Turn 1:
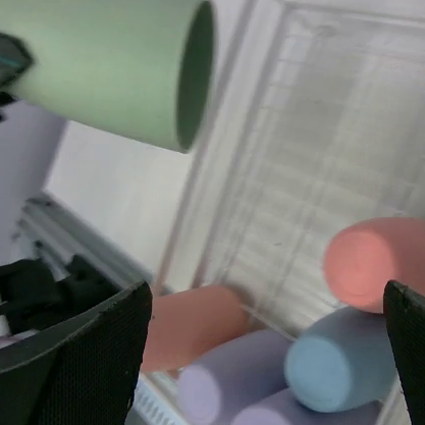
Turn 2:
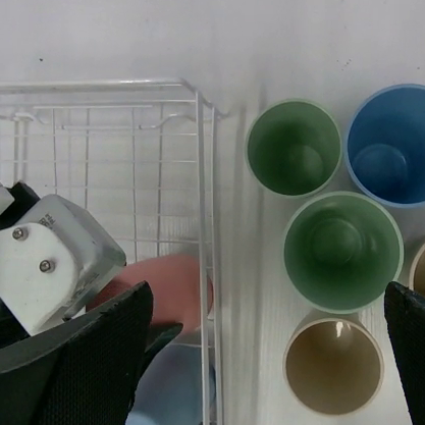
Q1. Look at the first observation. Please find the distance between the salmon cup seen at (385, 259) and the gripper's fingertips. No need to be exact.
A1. Looks like 12 centimetres.

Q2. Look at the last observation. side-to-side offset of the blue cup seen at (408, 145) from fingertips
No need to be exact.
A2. Best guess: 13 centimetres right.

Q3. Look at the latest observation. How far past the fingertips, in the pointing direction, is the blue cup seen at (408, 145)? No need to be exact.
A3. The blue cup seen at (408, 145) is 22 centimetres ahead.

